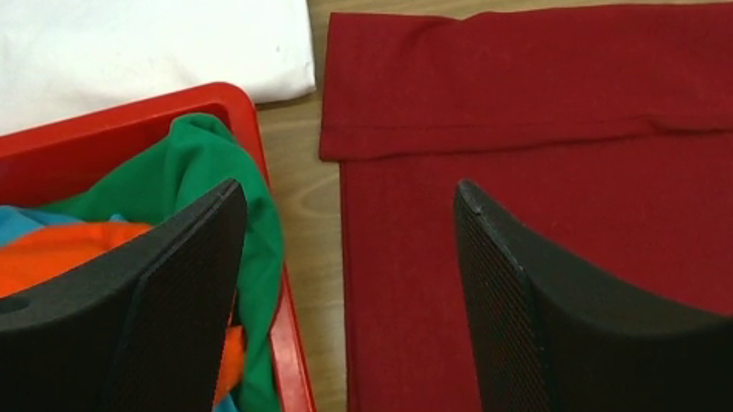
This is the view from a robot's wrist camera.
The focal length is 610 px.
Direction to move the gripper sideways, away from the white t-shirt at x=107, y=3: right.
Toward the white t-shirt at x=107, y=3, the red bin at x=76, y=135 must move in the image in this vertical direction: up.
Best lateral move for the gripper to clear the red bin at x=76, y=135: right.
